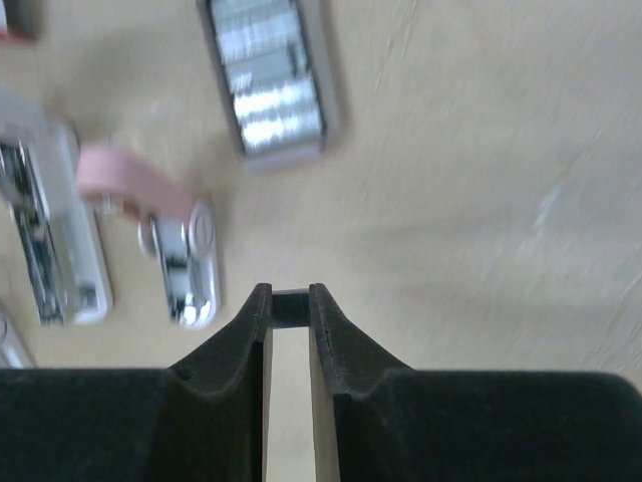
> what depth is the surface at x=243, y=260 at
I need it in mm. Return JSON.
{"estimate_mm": 216}
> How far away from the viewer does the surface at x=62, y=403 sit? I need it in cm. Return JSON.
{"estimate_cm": 3.2}
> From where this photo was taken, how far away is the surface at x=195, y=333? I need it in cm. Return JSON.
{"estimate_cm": 23.2}
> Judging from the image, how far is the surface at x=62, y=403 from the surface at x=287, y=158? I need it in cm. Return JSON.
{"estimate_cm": 17.5}
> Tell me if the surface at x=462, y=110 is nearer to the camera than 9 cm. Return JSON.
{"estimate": false}
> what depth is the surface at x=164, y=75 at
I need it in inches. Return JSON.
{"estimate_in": 7.7}
